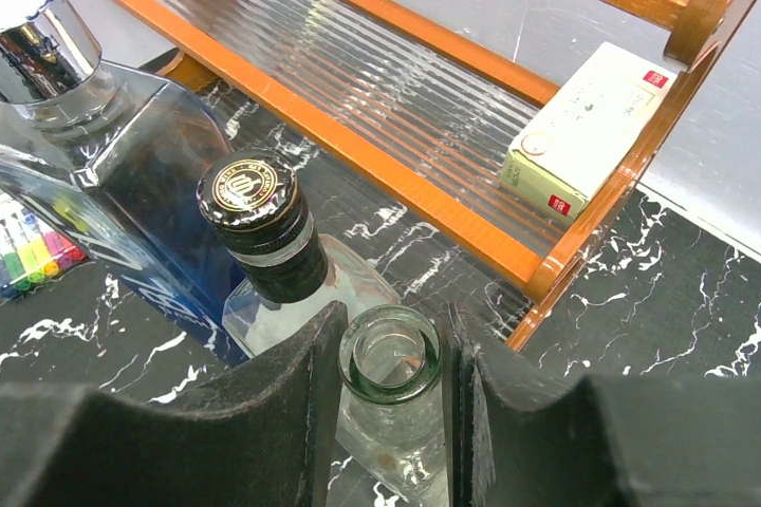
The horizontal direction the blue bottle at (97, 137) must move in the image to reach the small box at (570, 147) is right.
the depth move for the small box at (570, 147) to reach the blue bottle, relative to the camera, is closer
